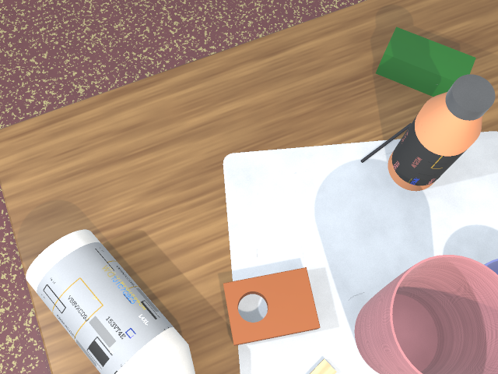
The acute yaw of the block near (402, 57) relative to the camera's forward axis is 65°.
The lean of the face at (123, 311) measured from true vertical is 66°.
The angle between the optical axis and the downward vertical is 20°.
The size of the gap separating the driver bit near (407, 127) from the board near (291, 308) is 11.9 cm.
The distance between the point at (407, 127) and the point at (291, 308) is 21.3 cm.
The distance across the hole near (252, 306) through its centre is 2.6 cm.
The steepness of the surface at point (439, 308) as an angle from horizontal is 87°.
